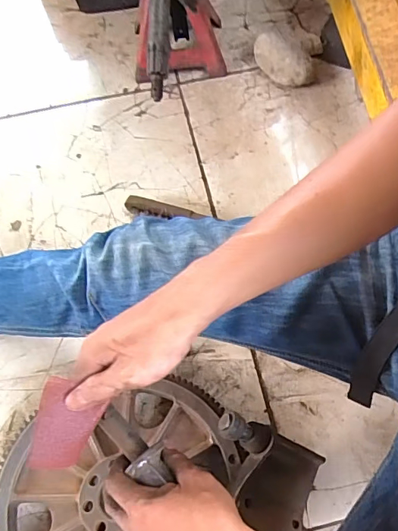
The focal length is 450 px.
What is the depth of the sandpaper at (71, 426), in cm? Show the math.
Edge pixels: (80, 379), (58, 469)
Actual size ≈ 7.1 cm
Size in pixels = √((80 - 58)² + (469 - 379)²) = 93 px
Depth = focal length · actual size / size in pixels = 450 · 7.1 / 93 = 34.4 cm
